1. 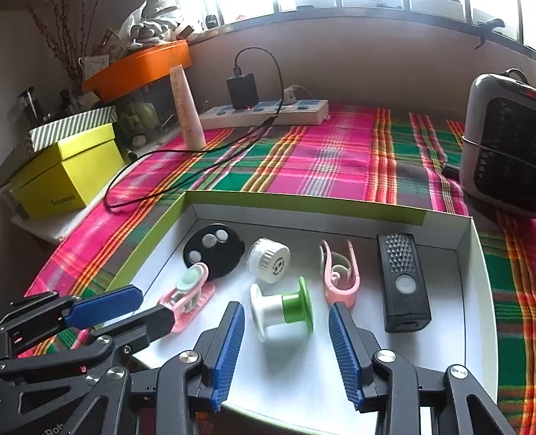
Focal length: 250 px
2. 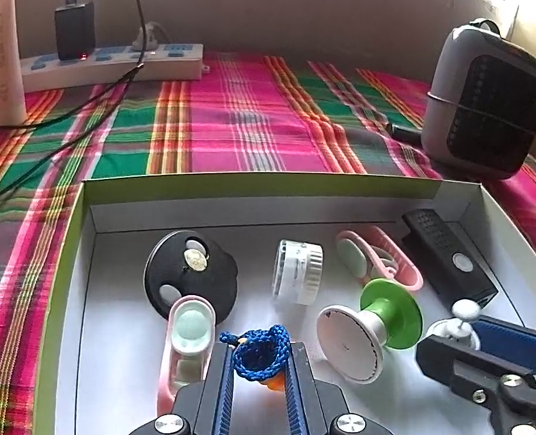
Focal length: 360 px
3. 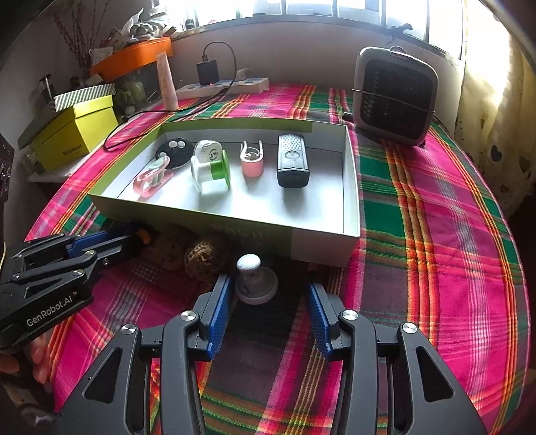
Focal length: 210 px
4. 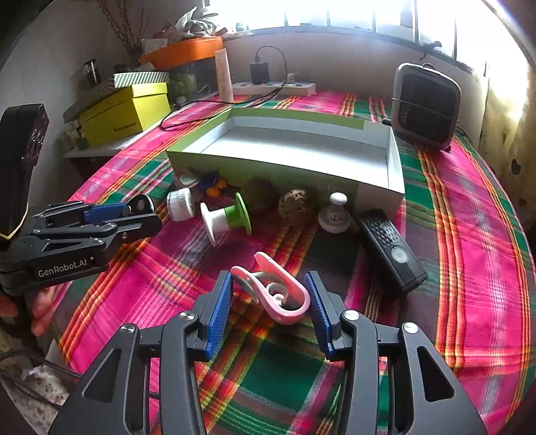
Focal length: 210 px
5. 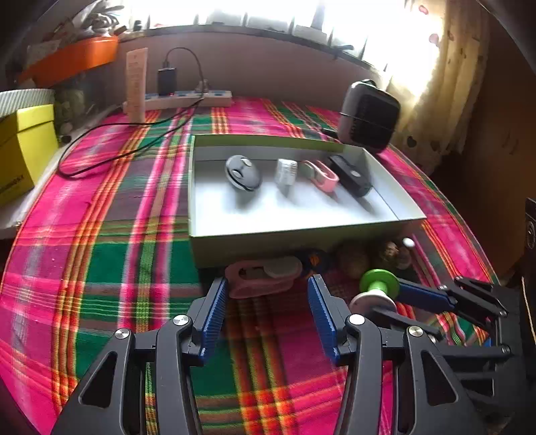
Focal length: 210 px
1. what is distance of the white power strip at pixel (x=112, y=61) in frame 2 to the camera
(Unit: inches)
About 13.4 inches from the camera.
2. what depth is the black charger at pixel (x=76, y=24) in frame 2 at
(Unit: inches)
About 12.7 inches.
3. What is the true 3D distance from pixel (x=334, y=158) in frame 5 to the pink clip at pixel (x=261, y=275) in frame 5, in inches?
roughly 7.6 inches
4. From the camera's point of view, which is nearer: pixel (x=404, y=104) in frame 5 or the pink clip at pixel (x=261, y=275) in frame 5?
It's the pink clip at pixel (x=261, y=275) in frame 5.
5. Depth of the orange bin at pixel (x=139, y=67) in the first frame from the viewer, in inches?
Around 15.7 inches.
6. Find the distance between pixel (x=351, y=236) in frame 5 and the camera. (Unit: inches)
I'd say 6.2 inches.
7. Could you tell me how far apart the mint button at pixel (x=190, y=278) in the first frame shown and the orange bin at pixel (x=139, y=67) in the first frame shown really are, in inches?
18.7 inches
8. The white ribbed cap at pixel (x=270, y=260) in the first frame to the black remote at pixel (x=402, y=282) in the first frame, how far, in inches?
Estimated: 3.2 inches.
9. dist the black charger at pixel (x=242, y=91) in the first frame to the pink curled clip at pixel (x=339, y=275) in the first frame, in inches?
Best guess: 15.8 inches.
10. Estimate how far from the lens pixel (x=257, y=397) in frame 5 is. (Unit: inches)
The depth is 3.6 inches.
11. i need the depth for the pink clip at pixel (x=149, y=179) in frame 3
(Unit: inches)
The depth is 6.9 inches.
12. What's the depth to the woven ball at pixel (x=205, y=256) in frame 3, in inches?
The camera is 4.4 inches from the woven ball at pixel (x=205, y=256) in frame 3.
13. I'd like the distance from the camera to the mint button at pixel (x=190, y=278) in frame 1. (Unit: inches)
It's 6.3 inches away.
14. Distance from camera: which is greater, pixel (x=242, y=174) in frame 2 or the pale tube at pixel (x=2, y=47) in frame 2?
The pale tube at pixel (x=2, y=47) in frame 2 is more distant.
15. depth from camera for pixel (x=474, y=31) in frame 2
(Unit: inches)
The depth is 9.1 inches.
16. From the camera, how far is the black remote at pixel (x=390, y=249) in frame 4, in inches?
The depth is 4.6 inches.
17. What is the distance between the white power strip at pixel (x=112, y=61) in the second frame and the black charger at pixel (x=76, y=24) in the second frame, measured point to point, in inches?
The distance is about 2.8 inches.
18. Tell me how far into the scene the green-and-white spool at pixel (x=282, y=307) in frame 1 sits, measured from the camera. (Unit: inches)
5.1 inches, roughly.
